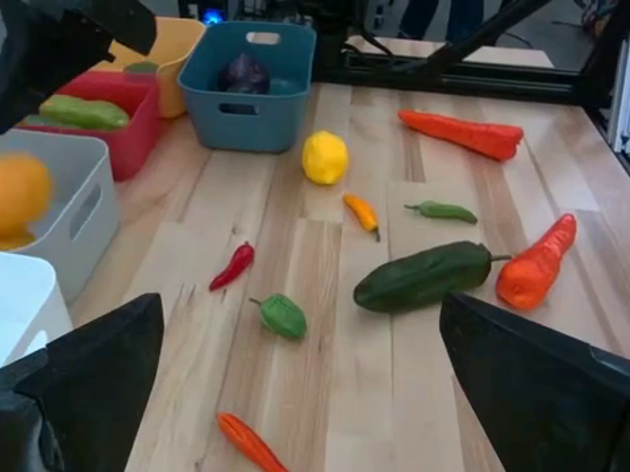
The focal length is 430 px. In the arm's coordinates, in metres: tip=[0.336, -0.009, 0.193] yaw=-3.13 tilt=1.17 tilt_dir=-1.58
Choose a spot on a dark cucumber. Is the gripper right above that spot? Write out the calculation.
Dark cucumber: at (409, 283)
Going straight down, the gripper lands: below the picture
Gap right in the picture ≈ 0.111 m
Gap up in the picture ≈ 0.155 m
Picture right, in the arm's axes = (cos(yaw), sin(yaw)) = (cos(-3.13), sin(-3.13)) = (-1.000, -0.012)
Picture up, in the arm's axes = (-sin(yaw), cos(yaw)) = (0.012, -1.000)
Move = gap right × picture right + gap up × picture up = 0.111 × (-1.000, -0.012) + 0.155 × (0.012, -1.000) = (-0.109, -0.156) m
Target = tip + move = (0.336, -0.009) + (-0.109, -0.156) = (0.227, -0.165) m
Distance to move = √((-0.109)² + (-0.156)²) = 0.190 m
Lined up (within 0.02 m)? 0.190 ≥ 0.02, so no
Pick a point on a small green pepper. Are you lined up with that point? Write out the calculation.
Small green pepper: at (283, 317)
Going straight down, the gripper lands: below the picture
Gap right in the picture ≈ 0.010 m
Gap up in the picture ≈ 0.128 m
Picture right, in the arm's axes = (cos(yaw), sin(yaw)) = (cos(-3.13), sin(-3.13)) = (-1.000, -0.012)
Picture up, in the arm's axes = (-sin(yaw), cos(yaw)) = (0.012, -1.000)
Move = gap right × picture right + gap up × picture up = 0.010 × (-1.000, -0.012) + 0.128 × (0.012, -1.000) = (-0.008, -0.128) m
Target = tip + move = (0.336, -0.009) + (-0.008, -0.128) = (0.328, -0.137) m
Distance to move = √((-0.008)² + (-0.128)²) = 0.128 m
Lined up (within 0.02 m)? 0.128 ≥ 0.02, so no
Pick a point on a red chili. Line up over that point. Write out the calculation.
Red chili: at (242, 255)
Going straight down, the gripper lands: below the picture
Gap right in the picture ≈ -0.022 m
Gap up in the picture ≈ 0.199 m
Picture right, in the arm's axes = (cos(yaw), sin(yaw)) = (cos(-3.13), sin(-3.13)) = (-1.000, -0.012)
Picture up, in the arm's axes = (-sin(yaw), cos(yaw)) = (0.012, -1.000)
Move = gap right × picture right + gap up × picture up = -0.022 × (-1.000, -0.012) + 0.199 × (0.012, -1.000) = (0.024, -0.199) m
Target = tip + move = (0.336, -0.009) + (0.024, -0.199) = (0.360, -0.208) m
Distance to move = √(0.024² + (-0.199)²) = 0.200 m
Lined up before moving (within 0.02 m)? 0.200 ≥ 0.02, so no
